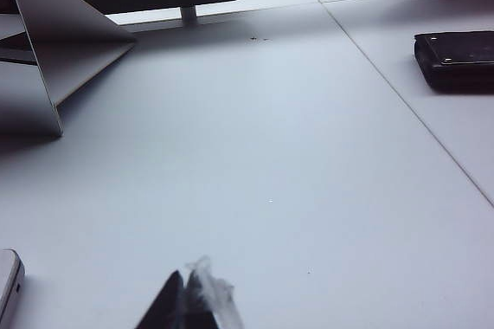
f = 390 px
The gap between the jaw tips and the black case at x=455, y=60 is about 38.0 centimetres.
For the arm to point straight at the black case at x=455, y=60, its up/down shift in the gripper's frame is 6.8 centimetres down.
